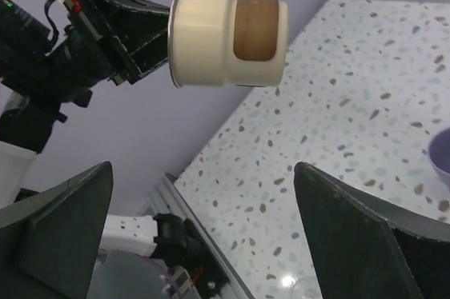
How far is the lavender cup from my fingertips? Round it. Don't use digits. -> Forty-three centimetres
